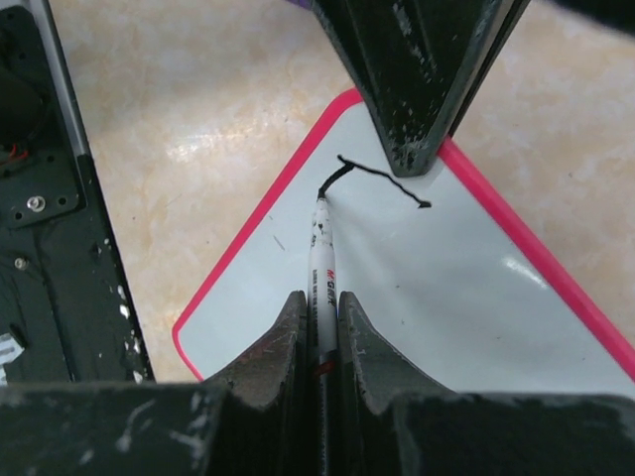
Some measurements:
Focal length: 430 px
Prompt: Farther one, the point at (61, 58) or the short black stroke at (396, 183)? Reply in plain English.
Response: Between the point at (61, 58) and the short black stroke at (396, 183), the more distant from the lens is the point at (61, 58).

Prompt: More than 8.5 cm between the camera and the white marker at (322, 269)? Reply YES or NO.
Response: YES

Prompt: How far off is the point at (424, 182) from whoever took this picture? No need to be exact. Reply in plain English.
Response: Along the camera's viewing axis, the point at (424, 182) is 15 cm out.

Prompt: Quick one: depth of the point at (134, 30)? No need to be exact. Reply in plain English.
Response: In this image, the depth of the point at (134, 30) is roughly 40 cm.

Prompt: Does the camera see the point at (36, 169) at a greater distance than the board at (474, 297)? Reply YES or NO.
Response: YES

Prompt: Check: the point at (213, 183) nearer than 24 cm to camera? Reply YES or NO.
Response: NO

